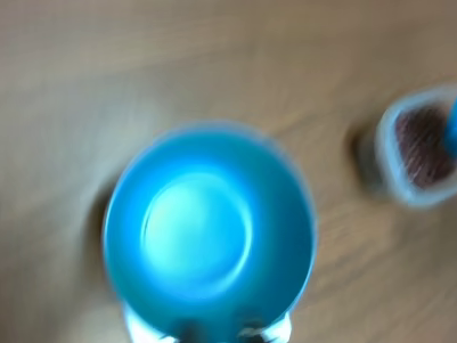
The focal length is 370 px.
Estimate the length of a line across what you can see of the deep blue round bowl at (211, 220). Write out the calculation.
Physical span ≈ 16.5 cm
Edge pixels: (146, 151), (274, 321)
Apparent span = √((274 − 146)² + (321 − 151)²) = 213 px
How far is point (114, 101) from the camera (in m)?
0.354
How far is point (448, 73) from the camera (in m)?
0.540
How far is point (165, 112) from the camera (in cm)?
37.3
